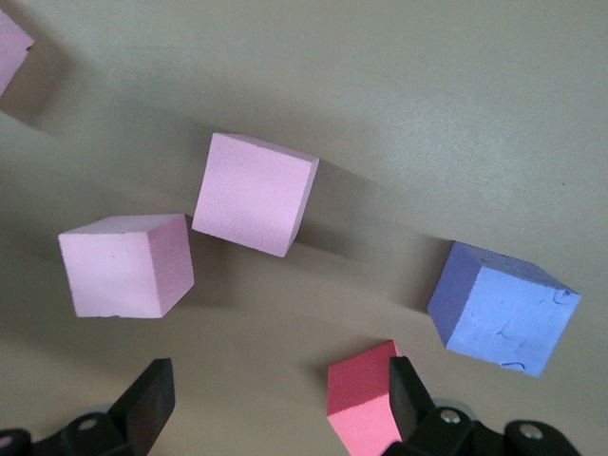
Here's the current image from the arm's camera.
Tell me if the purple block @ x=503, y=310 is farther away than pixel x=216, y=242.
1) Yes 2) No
2) No

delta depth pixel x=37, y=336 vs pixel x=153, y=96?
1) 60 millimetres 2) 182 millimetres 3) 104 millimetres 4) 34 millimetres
1) 60 millimetres

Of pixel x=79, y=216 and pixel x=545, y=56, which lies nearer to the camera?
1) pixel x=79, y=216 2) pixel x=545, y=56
2) pixel x=545, y=56

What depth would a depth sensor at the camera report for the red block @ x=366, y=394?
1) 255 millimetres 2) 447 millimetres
1) 255 millimetres

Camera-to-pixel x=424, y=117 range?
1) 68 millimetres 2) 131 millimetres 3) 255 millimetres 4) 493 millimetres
3) 255 millimetres

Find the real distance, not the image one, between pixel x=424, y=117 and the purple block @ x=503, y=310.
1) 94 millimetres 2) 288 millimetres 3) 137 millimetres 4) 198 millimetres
3) 137 millimetres

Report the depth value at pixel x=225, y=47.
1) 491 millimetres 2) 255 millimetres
2) 255 millimetres

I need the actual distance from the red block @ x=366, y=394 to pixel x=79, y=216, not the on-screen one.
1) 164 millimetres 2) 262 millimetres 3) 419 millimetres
2) 262 millimetres

